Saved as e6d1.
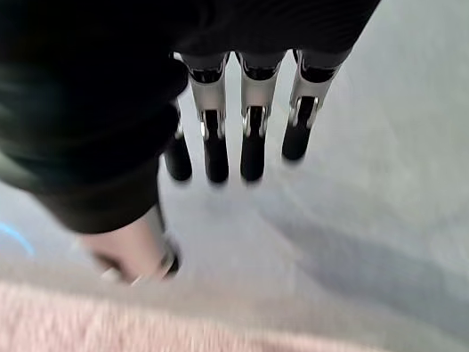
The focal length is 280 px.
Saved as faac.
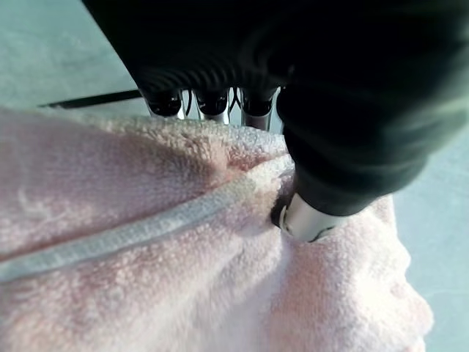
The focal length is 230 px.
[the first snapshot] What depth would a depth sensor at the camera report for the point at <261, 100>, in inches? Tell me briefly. Roughly 5.3 in from the viewpoint.
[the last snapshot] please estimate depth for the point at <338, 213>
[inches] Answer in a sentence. It's 3.4 in away.
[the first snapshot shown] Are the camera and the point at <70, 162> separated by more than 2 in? yes
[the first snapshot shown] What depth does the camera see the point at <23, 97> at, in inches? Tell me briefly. Roughly 2.1 in.
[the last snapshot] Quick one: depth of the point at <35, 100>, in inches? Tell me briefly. Maybe 6.8 in.
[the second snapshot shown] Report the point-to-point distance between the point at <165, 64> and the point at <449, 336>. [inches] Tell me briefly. About 19.0 in apart.
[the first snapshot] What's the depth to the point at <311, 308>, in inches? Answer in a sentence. I'd estimate 7.2 in.
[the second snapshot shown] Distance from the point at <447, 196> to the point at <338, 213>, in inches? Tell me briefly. About 13.1 in.
